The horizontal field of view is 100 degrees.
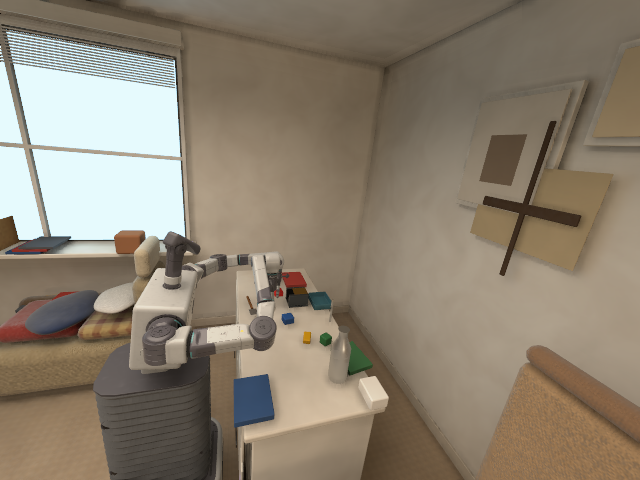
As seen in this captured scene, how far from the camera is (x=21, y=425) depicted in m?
1.752

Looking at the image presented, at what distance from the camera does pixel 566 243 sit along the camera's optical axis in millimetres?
1151

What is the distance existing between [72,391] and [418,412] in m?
2.631

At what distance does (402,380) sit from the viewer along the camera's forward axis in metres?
2.316

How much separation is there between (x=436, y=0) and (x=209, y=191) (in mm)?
2116

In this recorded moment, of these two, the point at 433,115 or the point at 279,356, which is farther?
the point at 433,115

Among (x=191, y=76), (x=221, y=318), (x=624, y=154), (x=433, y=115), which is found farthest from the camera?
(x=221, y=318)

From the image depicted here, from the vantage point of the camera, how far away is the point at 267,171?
258.2 centimetres

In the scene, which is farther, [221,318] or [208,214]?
[221,318]

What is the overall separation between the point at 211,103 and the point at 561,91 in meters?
2.301

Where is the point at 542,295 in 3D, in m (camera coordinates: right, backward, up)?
(1.060, -1.286, -0.264)

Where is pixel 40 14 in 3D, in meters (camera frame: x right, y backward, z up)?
(-1.797, -1.735, 1.450)

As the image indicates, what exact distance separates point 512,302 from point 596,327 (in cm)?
34.5

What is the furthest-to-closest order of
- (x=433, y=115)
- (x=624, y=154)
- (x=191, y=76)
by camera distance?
(x=191, y=76) → (x=433, y=115) → (x=624, y=154)

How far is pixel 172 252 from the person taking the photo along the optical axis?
105.7cm

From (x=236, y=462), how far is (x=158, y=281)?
1329mm

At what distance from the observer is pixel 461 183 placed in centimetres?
166.7

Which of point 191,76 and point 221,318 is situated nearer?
point 191,76

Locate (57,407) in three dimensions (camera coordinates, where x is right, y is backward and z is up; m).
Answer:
(-1.836, -1.887, -1.171)

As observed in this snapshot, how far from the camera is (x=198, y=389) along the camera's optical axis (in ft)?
3.838

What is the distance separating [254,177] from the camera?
8.412 ft

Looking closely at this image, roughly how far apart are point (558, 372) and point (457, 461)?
139.0cm

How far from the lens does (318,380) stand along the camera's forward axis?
1.334 metres
